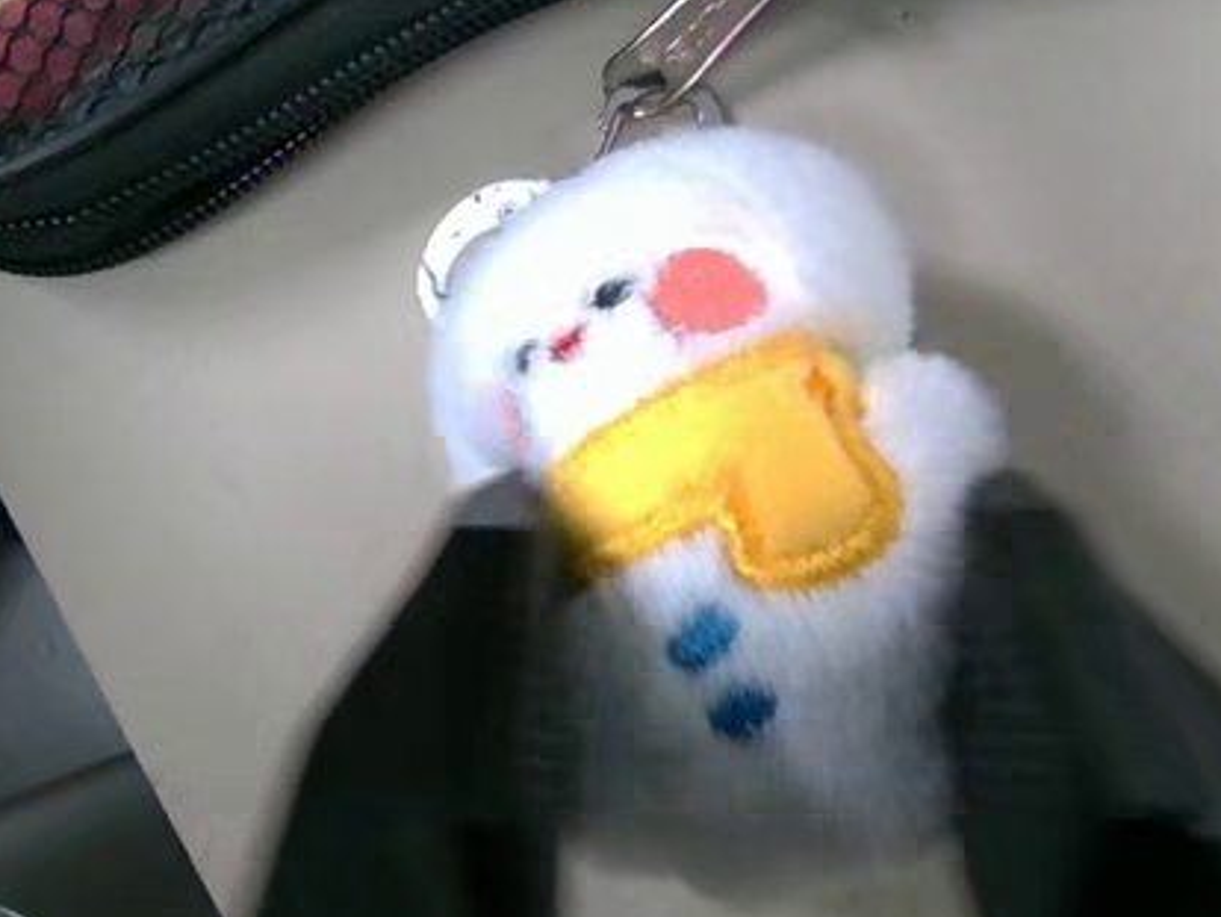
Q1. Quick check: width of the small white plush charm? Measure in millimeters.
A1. 35

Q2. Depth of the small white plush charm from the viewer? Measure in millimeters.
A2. 81

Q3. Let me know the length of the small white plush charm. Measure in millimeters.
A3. 58

